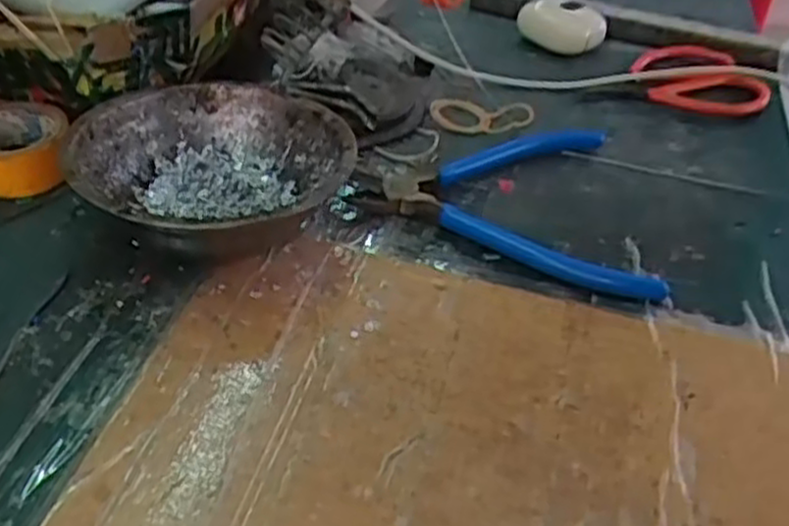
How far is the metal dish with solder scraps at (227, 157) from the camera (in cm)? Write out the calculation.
Edge pixels: (62, 168), (356, 145)
Real size parallel to the image plane ≈ 13.4 cm
Apparent size = sqrt((356 - 62)^2 + (168 - 145)^2) = 295 px
Focal length ≈ 780 px
Depth = focal length * real size / apparent size = 780 * 13.4 / 295 = 35.4 cm
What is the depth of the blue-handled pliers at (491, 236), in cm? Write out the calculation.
Edge pixels: (356, 174), (669, 289)
Real size parallel to the image plane ≈ 16.7 cm
Apparent size = sqrt((669 - 356)^2 + (289 - 174)^2) = 333 px
Depth = focal length * real size / apparent size = 780 * 16.7 / 333 = 39.1 cm
